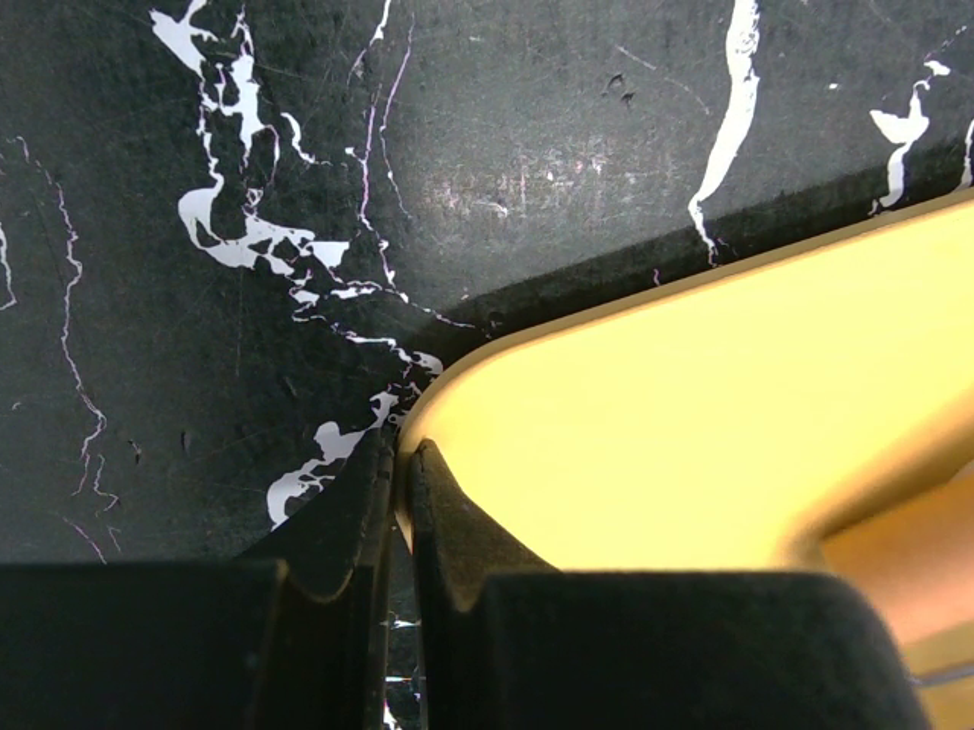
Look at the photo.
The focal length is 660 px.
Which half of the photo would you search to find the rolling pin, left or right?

Right

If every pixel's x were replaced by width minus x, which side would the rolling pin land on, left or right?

Left

